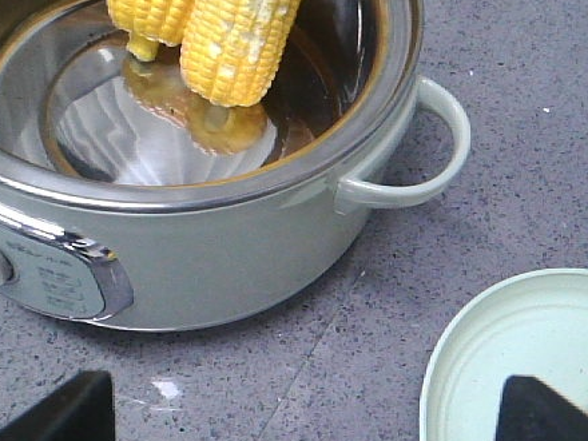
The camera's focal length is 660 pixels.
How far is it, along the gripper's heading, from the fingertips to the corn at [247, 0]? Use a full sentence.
The corn at [247, 0] lies ahead of the gripper tips, along the gripper axis, by 23.1 centimeters.
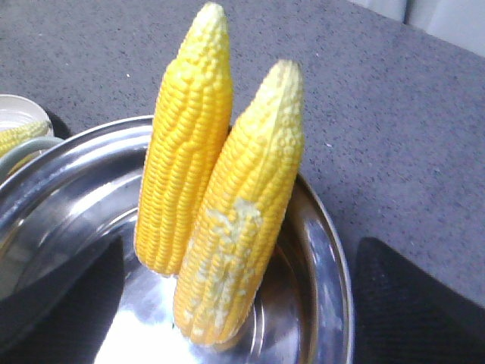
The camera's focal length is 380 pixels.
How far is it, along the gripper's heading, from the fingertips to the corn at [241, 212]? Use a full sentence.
The corn at [241, 212] lies ahead of the gripper tips, along the gripper axis, by 7.5 centimeters.
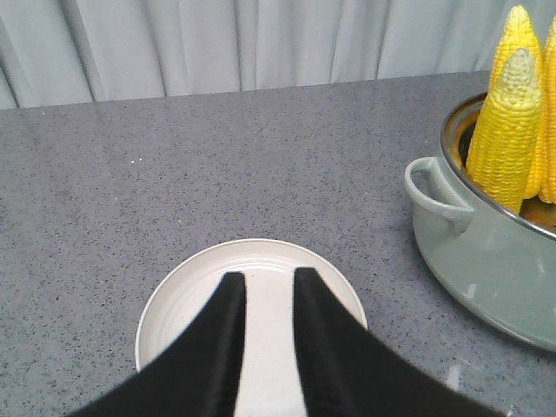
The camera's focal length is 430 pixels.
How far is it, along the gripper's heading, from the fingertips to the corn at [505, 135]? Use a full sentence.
The corn at [505, 135] lies ahead of the gripper tips, along the gripper axis, by 21.1 centimeters.
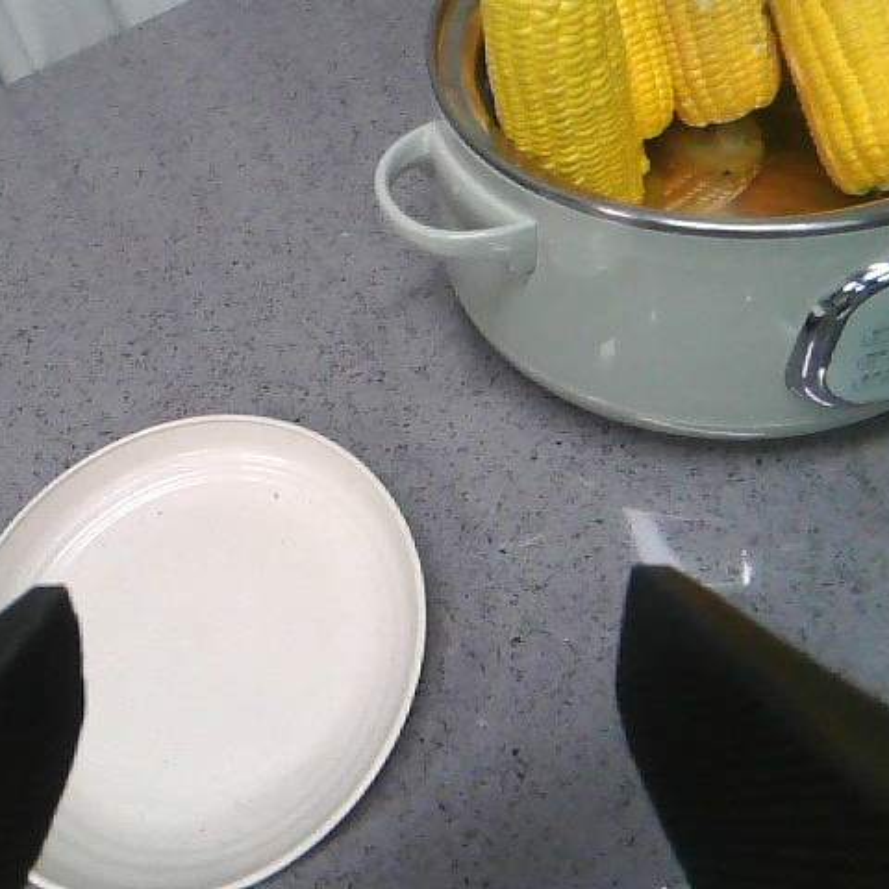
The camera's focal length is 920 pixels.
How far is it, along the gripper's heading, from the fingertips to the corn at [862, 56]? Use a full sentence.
The corn at [862, 56] lies ahead of the gripper tips, along the gripper axis, by 26.2 centimeters.
